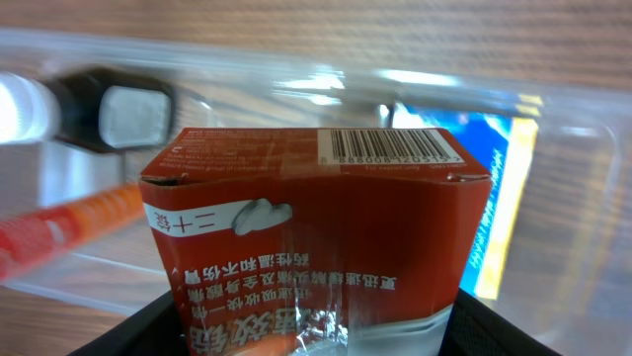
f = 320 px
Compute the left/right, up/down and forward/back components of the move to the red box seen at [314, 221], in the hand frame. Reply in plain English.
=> 0.1 cm to the right, 3.5 cm up and 1.6 cm back to reach the red box.
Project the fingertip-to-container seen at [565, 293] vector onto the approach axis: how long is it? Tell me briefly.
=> 10.3 cm in the pointing direction.
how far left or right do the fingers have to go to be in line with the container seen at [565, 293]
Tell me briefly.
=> Approximately 18.1 cm to the right.
